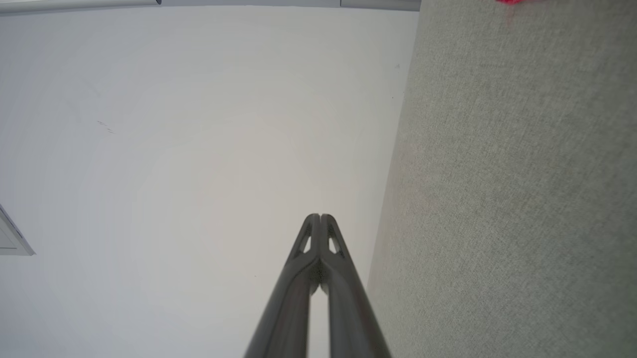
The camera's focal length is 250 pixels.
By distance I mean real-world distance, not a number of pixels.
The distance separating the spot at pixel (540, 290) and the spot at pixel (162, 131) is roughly 27 inches.
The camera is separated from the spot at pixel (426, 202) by 10 inches.
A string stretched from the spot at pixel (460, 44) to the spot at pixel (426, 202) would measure 6 inches.
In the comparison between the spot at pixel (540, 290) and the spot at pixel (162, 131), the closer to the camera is the spot at pixel (540, 290).
